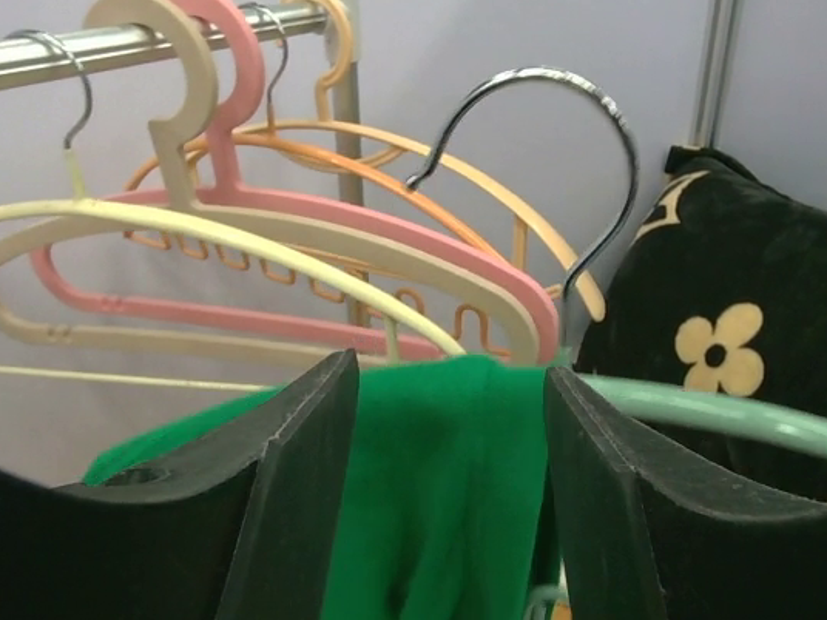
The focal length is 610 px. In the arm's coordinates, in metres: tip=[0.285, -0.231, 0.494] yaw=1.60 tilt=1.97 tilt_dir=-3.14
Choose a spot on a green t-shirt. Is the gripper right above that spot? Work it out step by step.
Green t-shirt: at (437, 531)
Going straight down, the gripper lands at: (456, 519)
Offset right in the image ≈ -0.006 m
Offset up in the image ≈ 0.000 m
Image right, in the arm's axes = (cos(yaw), sin(yaw)) = (cos(1.60), sin(1.60)) = (-0.029, 1.000)
Image up, in the arm's axes = (-sin(yaw), cos(yaw)) = (-1.000, -0.029)
Move = offset right · image right + offset up · image up = -0.006 · (-0.029, 1.000) + 0.000 · (-1.000, -0.029) = (0.000, -0.006) m
New position = tip + move = (0.285, -0.231) + (0.000, -0.006) = (0.285, -0.237) m
Distance to move = √(0.000² + (-0.006)²) = 0.006 m
Lined up (within 0.02 m)? 0.006 < 0.02, so yes
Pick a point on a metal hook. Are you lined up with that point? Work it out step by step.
Metal hook: at (47, 39)
Going straight down, the gripper lands at: (456, 519)
Offset right in the image ≈ -0.186 m
Offset up in the image ≈ 0.171 m
Image right, in the arm's axes = (cos(yaw), sin(yaw)) = (cos(1.60), sin(1.60)) = (-0.029, 1.000)
Image up, in the arm's axes = (-sin(yaw), cos(yaw)) = (-1.000, -0.029)
Move = offset right · image right + offset up · image up = -0.186 · (-0.029, 1.000) + 0.171 · (-1.000, -0.029) = (-0.166, -0.191) m
New position = tip + move = (0.285, -0.231) + (-0.166, -0.191) = (0.119, -0.422) m
Distance to move = √((-0.166)² + (-0.191)²) = 0.253 m
Lined up (within 0.02 m)? 0.253 ≥ 0.02, so no
